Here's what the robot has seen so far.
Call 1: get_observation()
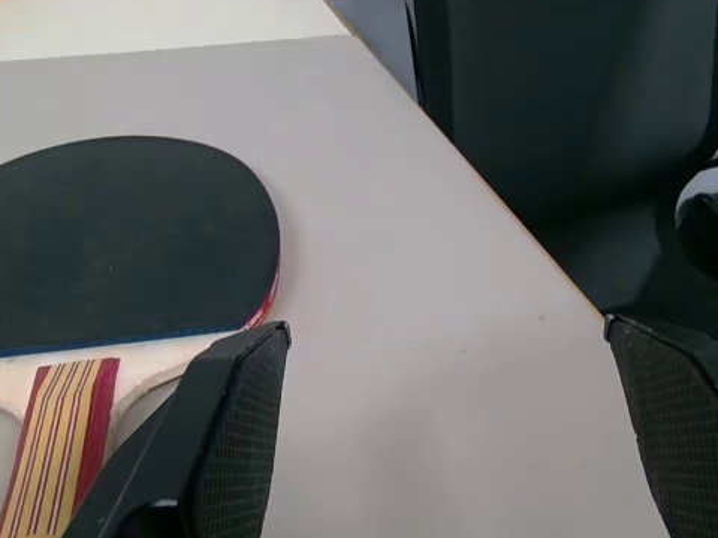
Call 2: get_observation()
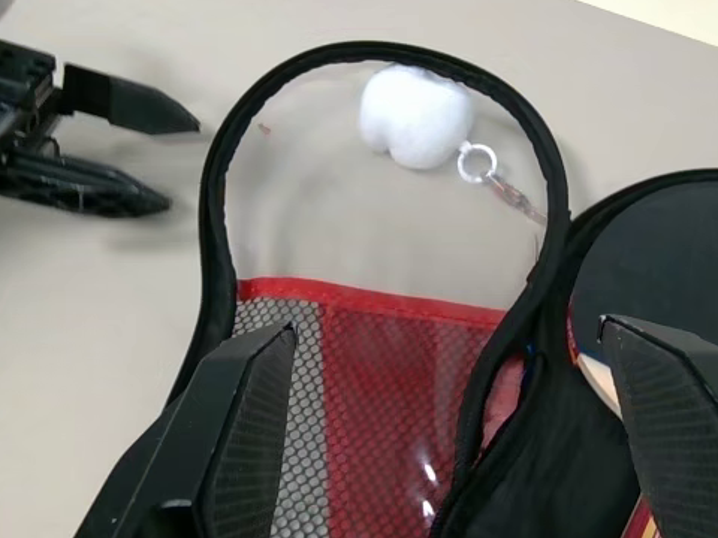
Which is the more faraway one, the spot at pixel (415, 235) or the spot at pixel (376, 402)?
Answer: The spot at pixel (415, 235) lies farther out.
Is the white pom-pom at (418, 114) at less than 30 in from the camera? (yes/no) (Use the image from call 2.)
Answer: yes
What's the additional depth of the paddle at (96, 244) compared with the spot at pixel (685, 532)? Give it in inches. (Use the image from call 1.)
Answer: Roughly 8.4 in.
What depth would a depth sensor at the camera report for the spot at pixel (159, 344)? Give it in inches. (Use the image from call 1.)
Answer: The depth is 9.7 in.
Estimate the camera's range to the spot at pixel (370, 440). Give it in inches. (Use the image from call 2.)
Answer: Looks like 8.8 in.
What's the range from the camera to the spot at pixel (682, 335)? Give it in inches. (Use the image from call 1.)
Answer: Maybe 3.2 in.
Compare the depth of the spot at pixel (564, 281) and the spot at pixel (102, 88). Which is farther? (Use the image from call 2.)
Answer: Probably the spot at pixel (102, 88).
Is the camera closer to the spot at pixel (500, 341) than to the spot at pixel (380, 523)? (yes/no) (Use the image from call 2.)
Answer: no
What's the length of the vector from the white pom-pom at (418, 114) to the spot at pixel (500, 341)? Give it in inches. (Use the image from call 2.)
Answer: About 5.2 in apart.
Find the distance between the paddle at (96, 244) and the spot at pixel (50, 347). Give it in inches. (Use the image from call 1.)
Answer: Just about 2.6 in.
